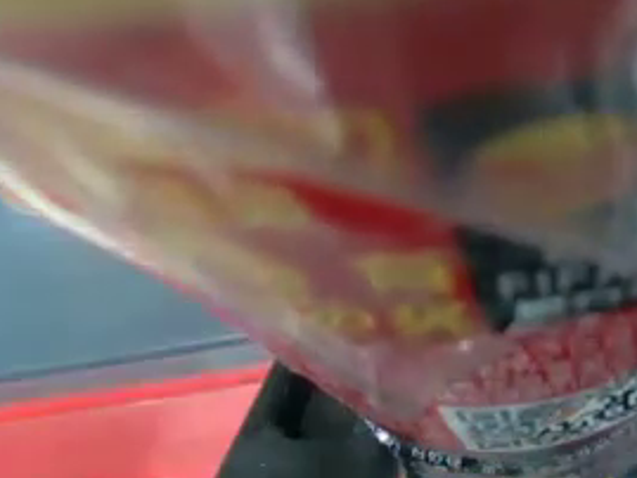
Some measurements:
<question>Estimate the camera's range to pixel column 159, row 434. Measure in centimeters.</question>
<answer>24.8 centimeters.</answer>
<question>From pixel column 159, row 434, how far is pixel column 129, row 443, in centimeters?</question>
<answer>1.0 centimeters.</answer>
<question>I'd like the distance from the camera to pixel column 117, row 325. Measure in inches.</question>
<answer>10.3 inches.</answer>
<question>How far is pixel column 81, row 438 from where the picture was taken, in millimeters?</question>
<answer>251 millimeters.</answer>
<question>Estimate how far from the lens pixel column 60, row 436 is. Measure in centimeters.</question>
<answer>25.2 centimeters.</answer>
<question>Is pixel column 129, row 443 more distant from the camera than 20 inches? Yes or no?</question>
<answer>No.</answer>
